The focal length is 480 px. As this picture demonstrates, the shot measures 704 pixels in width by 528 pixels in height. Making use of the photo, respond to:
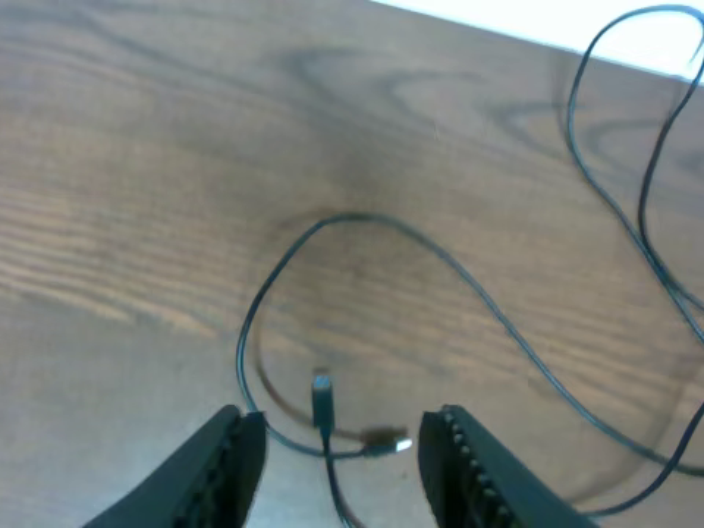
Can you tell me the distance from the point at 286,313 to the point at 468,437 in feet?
0.940

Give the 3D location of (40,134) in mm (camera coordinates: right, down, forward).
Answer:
(-246, -102, 369)

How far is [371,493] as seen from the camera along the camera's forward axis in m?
0.331

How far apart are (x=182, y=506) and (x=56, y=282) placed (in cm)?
33.5

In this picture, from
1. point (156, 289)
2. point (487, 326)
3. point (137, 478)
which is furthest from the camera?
point (487, 326)

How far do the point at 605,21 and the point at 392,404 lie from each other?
40.9 centimetres

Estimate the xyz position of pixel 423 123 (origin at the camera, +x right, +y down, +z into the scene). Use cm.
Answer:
(6.4, -12.6, 43.1)

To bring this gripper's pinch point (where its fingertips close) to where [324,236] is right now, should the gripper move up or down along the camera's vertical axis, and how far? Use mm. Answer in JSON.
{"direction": "up", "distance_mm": 55}

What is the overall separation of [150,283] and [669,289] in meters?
0.434

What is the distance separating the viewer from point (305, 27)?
1.452ft

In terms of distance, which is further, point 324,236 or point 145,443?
point 324,236

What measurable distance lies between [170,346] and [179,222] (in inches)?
3.78

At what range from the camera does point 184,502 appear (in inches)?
2.50

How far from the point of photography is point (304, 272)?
0.370 m

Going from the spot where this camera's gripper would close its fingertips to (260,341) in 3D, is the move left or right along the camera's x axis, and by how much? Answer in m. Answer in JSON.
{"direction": "left", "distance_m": 0.065}

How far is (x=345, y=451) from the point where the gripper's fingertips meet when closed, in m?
0.261

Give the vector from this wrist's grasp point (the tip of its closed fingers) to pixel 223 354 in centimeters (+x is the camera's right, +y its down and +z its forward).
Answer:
(-9.0, 3.1, 24.7)

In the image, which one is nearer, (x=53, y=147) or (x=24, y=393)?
(x=24, y=393)

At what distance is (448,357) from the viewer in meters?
0.369

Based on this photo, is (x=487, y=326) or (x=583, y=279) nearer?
(x=487, y=326)

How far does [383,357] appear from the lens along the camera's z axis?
361mm

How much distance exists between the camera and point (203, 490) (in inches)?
2.79

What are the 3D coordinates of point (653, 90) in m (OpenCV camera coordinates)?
(0.309, -0.178, 0.490)

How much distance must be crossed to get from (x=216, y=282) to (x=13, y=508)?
0.190 metres

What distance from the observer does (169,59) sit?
0.408m

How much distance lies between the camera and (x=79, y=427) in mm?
313

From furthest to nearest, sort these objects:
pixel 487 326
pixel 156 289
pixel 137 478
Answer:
1. pixel 487 326
2. pixel 156 289
3. pixel 137 478
